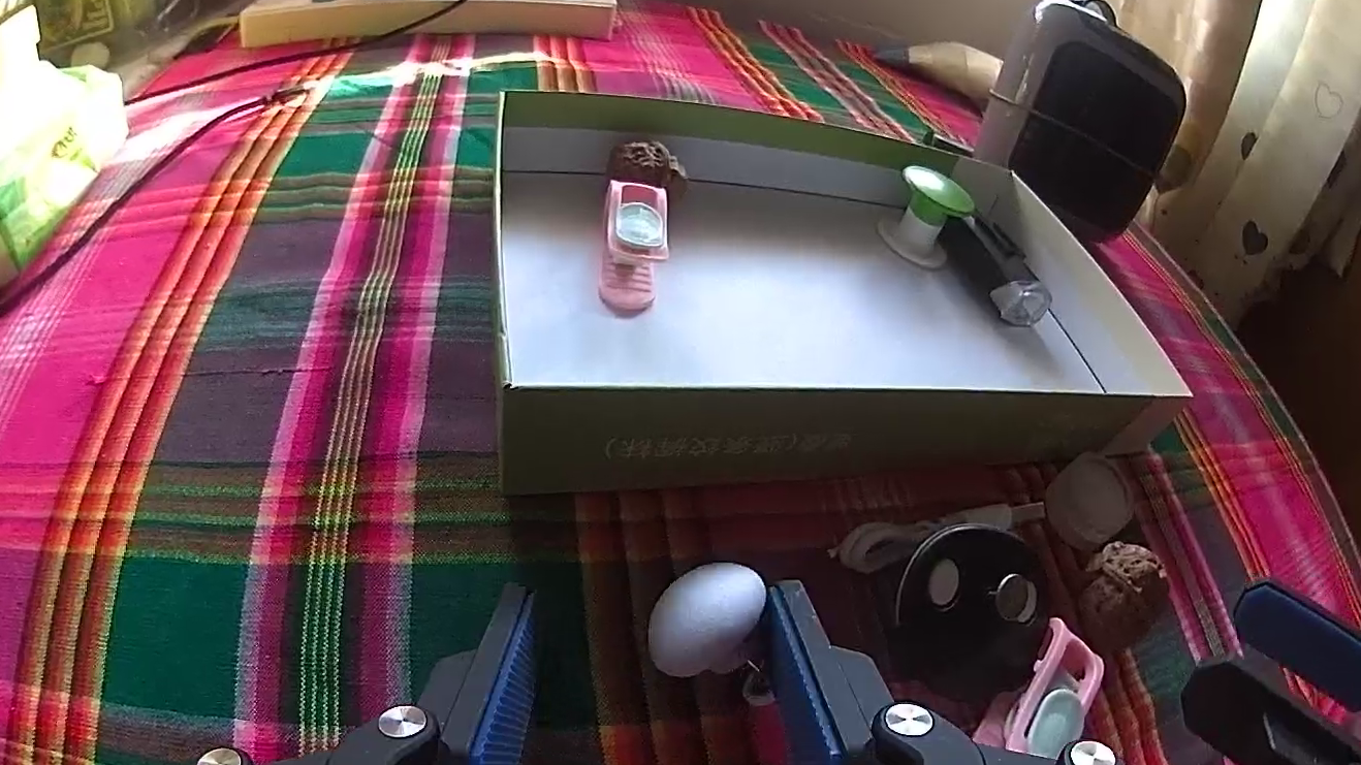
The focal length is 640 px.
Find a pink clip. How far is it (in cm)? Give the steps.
Position in the image: (636, 208)
Endpoints: (605, 245), (668, 250)
Span in the image = √((668 − 605)² + (250 − 245)²) = 63 px
Real span ≈ 1.8 cm
Depth = focal length × real span ÷ span in the image = 640 × 1.8 ÷ 63 = 18.3 cm
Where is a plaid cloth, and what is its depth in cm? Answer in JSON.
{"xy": [199, 501], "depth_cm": 12.5}
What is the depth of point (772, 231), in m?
0.229
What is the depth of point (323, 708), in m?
0.106
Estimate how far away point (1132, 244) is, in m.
0.358
